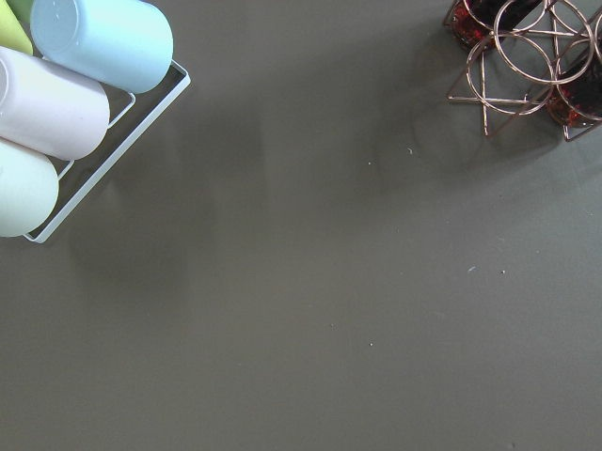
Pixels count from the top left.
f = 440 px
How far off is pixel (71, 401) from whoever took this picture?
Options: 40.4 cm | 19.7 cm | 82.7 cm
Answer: 40.4 cm
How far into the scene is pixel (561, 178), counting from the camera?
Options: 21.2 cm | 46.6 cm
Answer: 46.6 cm
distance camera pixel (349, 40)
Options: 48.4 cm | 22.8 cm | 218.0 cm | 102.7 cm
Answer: 48.4 cm
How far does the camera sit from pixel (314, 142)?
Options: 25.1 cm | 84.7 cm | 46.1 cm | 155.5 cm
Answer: 46.1 cm
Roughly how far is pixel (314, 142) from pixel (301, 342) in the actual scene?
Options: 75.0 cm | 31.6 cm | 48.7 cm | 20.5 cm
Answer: 20.5 cm
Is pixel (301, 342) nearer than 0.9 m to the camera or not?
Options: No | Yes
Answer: Yes
